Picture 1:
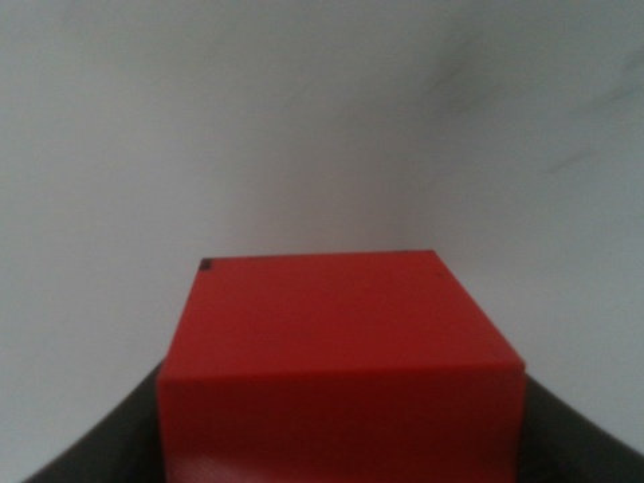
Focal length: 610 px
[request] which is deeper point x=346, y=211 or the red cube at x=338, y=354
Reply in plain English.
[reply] Point x=346, y=211, I'd say.
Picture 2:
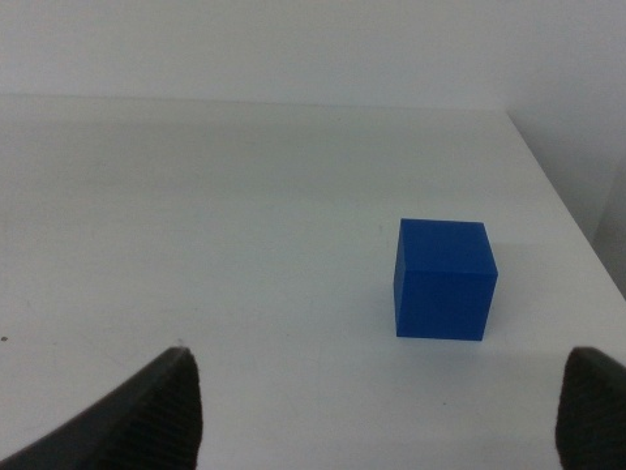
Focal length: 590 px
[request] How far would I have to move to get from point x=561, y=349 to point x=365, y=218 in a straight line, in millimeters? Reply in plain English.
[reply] Roughly 167 mm in a straight line.
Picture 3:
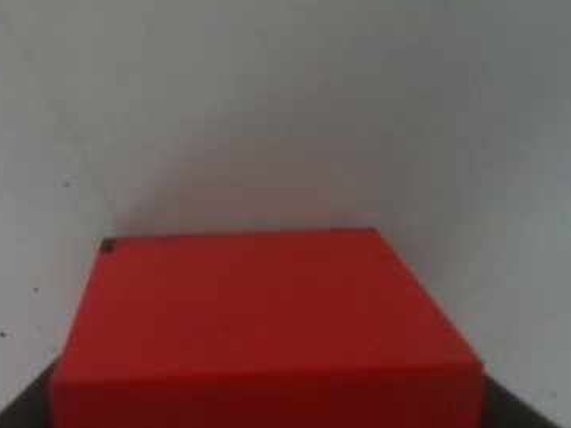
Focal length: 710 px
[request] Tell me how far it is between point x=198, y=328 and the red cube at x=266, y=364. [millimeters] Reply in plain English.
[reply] They're about 14 mm apart.
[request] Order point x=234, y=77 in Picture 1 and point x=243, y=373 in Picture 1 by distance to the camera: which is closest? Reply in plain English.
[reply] That would be point x=243, y=373 in Picture 1.
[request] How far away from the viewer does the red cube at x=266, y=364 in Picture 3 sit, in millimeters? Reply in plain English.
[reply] Close to 91 mm.
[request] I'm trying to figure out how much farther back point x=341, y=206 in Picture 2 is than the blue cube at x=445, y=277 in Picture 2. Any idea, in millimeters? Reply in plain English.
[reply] Point x=341, y=206 in Picture 2 sits 146 mm further back.
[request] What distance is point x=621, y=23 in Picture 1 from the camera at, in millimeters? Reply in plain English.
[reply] Looks like 156 mm.
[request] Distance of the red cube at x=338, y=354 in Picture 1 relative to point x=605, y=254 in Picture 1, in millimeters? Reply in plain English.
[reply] Around 112 mm.
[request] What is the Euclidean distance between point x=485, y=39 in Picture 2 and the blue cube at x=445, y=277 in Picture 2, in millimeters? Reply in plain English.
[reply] 366 mm or so.
